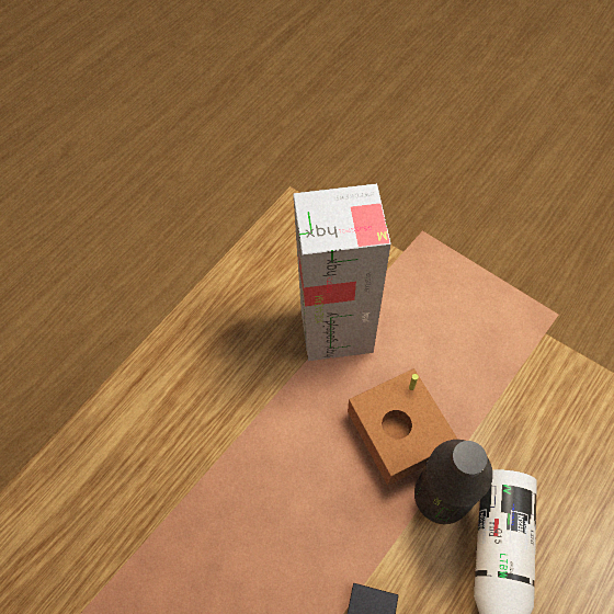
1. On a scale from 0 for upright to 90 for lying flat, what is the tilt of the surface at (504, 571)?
77°
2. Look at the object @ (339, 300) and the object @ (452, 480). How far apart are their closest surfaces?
153 mm
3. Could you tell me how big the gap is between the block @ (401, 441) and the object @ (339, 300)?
53 mm
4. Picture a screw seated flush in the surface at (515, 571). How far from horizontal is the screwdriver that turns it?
82°
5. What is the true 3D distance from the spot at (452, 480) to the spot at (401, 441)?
109 mm
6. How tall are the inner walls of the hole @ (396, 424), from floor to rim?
26 mm
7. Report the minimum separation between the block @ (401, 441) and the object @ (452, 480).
5 mm
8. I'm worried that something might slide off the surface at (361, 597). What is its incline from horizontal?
0°
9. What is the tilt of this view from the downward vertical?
29°
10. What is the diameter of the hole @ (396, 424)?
33 mm
